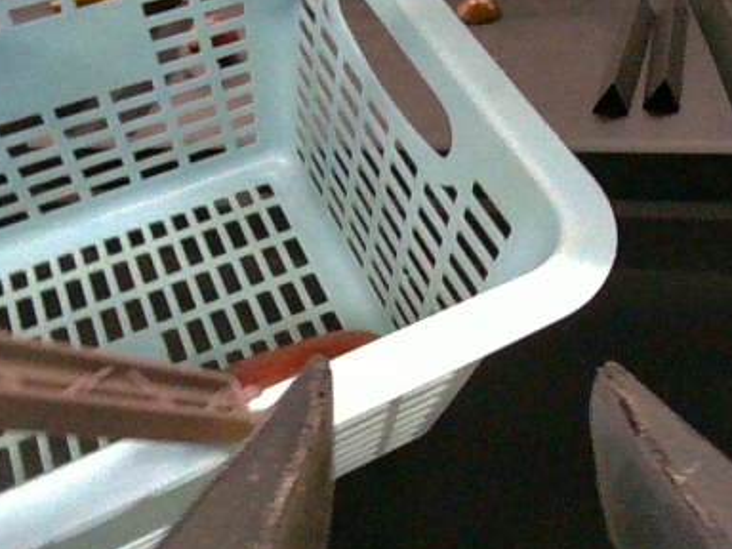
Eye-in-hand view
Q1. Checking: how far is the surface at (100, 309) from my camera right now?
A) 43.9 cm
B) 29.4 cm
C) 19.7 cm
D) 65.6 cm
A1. A

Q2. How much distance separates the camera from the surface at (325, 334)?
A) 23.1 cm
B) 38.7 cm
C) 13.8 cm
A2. B

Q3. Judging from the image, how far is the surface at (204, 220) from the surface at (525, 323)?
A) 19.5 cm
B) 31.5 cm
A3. B

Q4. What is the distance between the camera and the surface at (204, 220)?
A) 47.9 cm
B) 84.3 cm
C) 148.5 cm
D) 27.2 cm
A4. A

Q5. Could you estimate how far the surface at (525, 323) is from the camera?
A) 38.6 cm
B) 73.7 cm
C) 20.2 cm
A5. C

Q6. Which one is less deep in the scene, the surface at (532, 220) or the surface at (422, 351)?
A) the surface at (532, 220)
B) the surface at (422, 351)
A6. B

